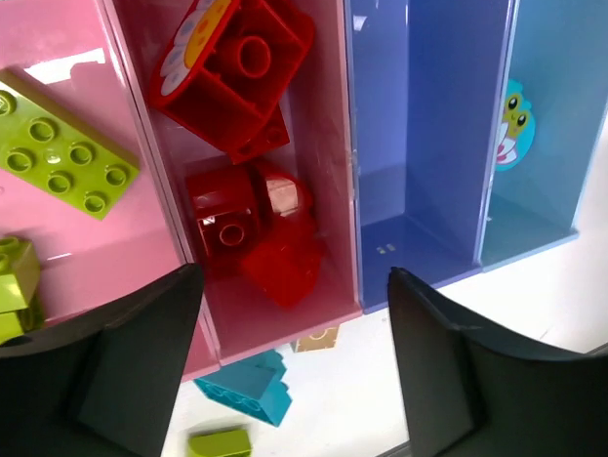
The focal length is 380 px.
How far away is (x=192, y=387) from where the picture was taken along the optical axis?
10.86 inches

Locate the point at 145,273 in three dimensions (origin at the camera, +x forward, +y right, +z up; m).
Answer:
(0.221, -0.091, -0.026)

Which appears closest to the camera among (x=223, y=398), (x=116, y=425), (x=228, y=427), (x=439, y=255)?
(x=116, y=425)

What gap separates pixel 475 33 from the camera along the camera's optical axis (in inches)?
6.69

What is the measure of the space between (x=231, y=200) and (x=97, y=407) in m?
0.113

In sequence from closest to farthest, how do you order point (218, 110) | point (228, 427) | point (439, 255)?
point (218, 110)
point (439, 255)
point (228, 427)

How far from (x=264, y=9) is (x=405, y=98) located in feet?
0.423

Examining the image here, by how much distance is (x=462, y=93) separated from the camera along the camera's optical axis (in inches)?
7.40

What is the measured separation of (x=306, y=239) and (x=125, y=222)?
97 millimetres

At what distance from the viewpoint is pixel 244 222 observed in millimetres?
184

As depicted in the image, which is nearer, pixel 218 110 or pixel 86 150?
pixel 218 110

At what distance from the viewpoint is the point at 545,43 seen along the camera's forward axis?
217 millimetres

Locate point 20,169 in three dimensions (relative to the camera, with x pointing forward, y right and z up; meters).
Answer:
(0.157, -0.117, 0.024)

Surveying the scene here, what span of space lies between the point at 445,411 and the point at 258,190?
137mm

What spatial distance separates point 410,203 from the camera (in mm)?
259

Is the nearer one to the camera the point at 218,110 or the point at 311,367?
the point at 218,110

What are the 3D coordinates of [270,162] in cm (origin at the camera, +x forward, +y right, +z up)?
(20.8, -1.8, 3.6)

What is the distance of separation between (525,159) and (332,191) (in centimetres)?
15.2

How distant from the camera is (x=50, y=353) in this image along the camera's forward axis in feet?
0.209

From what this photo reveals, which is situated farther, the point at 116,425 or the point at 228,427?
the point at 228,427

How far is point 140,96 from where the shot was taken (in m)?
0.120

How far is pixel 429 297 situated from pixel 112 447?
0.285ft

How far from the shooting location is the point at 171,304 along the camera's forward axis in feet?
0.384
